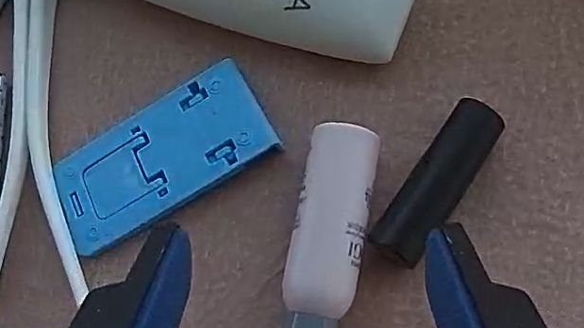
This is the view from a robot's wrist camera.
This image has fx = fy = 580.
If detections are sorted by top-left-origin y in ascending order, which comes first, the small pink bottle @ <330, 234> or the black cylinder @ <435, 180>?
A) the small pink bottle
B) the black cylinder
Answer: B)
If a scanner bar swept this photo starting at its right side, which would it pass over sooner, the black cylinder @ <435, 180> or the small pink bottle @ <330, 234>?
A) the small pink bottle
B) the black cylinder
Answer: B)
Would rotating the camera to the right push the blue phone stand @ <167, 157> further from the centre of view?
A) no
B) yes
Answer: B)
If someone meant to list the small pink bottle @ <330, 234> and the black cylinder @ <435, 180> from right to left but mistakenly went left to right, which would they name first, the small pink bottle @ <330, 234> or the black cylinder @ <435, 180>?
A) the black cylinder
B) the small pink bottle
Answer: B)
